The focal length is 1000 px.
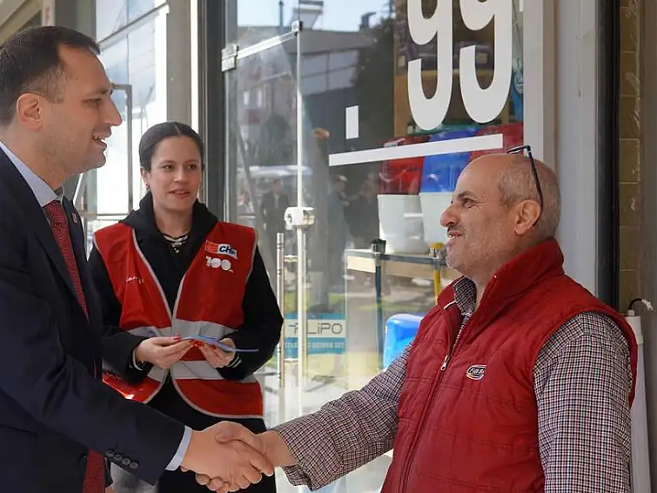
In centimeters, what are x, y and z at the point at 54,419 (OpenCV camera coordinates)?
(-47, 30, 171)

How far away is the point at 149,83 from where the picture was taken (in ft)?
19.2

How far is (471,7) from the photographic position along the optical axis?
3.09m

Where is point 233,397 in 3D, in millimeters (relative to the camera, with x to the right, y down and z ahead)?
(-281, 447, 2950)

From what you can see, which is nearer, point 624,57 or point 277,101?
point 624,57

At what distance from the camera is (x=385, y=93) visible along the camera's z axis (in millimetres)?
3644

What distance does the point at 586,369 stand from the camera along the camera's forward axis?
1790 mm

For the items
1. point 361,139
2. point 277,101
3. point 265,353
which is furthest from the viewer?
point 277,101

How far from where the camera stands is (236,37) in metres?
5.12

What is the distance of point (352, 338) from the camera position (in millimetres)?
4020

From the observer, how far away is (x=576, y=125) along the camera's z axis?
2.61 m

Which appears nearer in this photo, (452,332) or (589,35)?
(452,332)

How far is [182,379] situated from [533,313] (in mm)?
1295

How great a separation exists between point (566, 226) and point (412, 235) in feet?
2.99

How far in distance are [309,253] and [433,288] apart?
110 centimetres

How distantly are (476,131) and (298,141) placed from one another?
1.45 metres

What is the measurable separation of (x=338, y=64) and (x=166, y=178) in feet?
4.27

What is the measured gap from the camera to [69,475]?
179 centimetres

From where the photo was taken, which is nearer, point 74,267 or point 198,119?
point 74,267

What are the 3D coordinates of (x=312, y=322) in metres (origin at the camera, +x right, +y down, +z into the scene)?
(-0.07, 0.33, 4.35)

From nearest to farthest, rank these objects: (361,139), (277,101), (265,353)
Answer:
(265,353) → (361,139) → (277,101)

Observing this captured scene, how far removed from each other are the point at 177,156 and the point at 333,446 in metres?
1.16

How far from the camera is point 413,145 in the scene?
11.2ft
